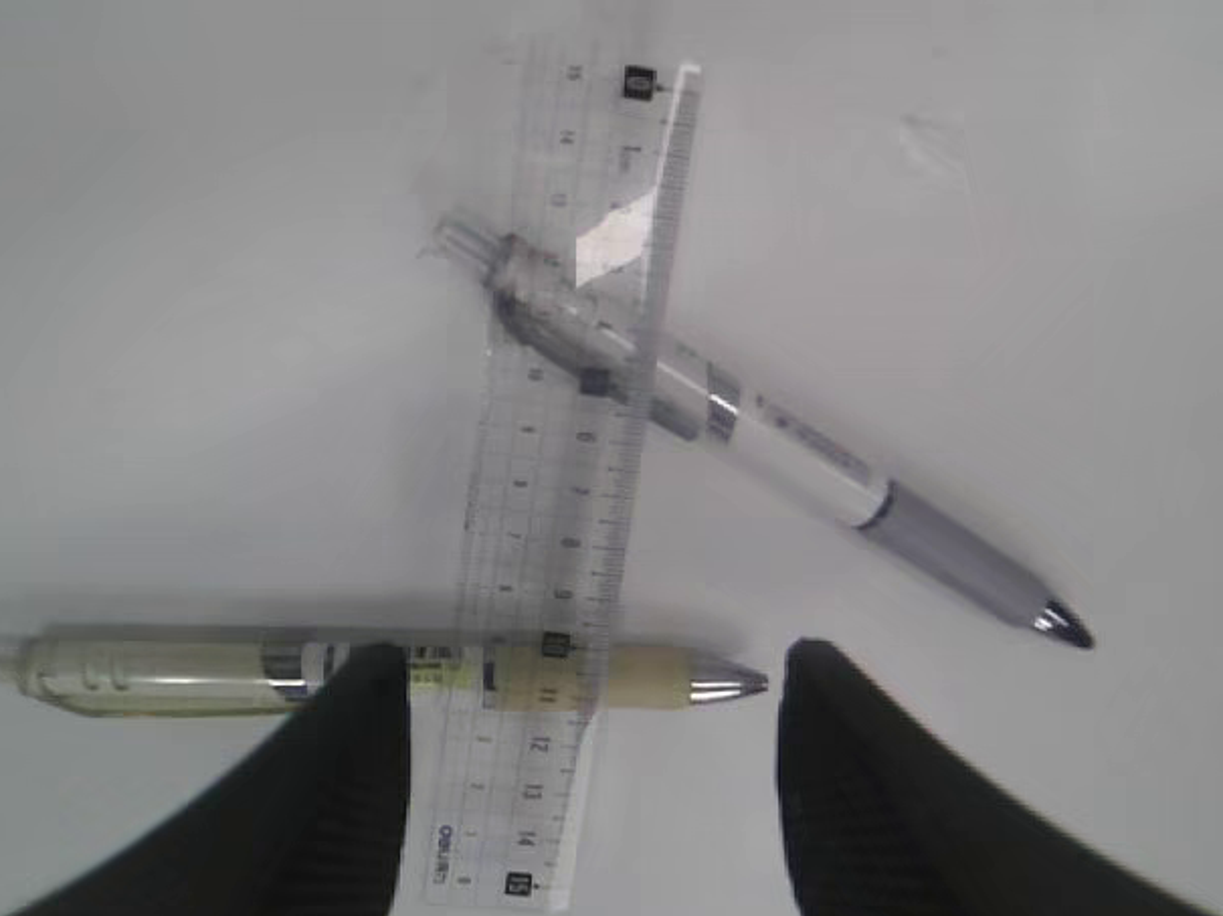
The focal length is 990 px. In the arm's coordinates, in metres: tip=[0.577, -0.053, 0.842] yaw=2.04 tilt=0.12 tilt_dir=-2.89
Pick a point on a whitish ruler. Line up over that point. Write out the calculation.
Whitish ruler: pixel (567, 488)
Where the gripper would land: (582, 537)
Error right in the image ~ -0.003 m
Error up in the image ~ 0.009 m
Image right, in the arm's axes = (cos(yaw), sin(yaw)) = (cos(2.04), sin(2.04)) = (-0.452, 0.892)
Image up, in the arm's axes = (-sin(yaw), cos(yaw)) = (-0.892, -0.452)
Move = error right * image right + error up * image up = -0.003 * (-0.452, 0.892) + 0.009 * (-0.892, -0.452) = (-0.007, -0.007) m
Goal = tip + move = (0.577, -0.053) + (-0.007, -0.007) = (0.570, -0.060) m
Length of the move = sqrt((-0.007)**2 + (-0.007)**2) = 0.010 m
Lined up before moving (within 0.02 m)? 0.010 < 0.02, so yes
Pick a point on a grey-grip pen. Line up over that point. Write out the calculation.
Grey-grip pen: pixel (799, 455)
Where the gripper would land: (582, 537)
Error right in the image ~ 0.039 m
Error up in the image ~ 0.016 m
Image right, in the arm's axes = (cos(yaw), sin(yaw)) = (cos(2.04), sin(2.04)) = (-0.452, 0.892)
Image up, in the arm's axes = (-sin(yaw), cos(yaw)) = (-0.892, -0.452)
Move = error right * image right + error up * image up = 0.039 * (-0.452, 0.892) + 0.016 * (-0.892, -0.452) = (-0.032, 0.028) m
Goal = tip + move = (0.577, -0.053) + (-0.032, 0.028) = (0.545, -0.025) m
Length of the move = sqrt((-0.032)**2 + 0.028**2) = 0.043 m
Lined up before moving (within 0.02 m)? 0.043 >= 0.02, so no
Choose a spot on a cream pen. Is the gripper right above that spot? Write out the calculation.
Cream pen: pixel (174, 664)
Where the gripper would land: (582, 537)
Error right in the image ~ -0.074 m
Error up in the image ~ -0.022 m
Image right, in the arm's axes = (cos(yaw), sin(yaw)) = (cos(2.04), sin(2.04)) = (-0.452, 0.892)
Image up, in the arm's axes = (-sin(yaw), cos(yaw)) = (-0.892, -0.452)
Move = error right * image right + error up * image up = -0.074 * (-0.452, 0.892) + (-0.022) * (-0.892, -0.452) = (0.053, -0.056) m
Goal = tip + move = (0.577, -0.053) + (0.053, -0.056) = (0.630, -0.109) m
Length of the move = sqrt(0.053**2 + (-0.056)**2) = 0.077 m
Lined up (within 0.02 m)? 0.077 >= 0.02, so no
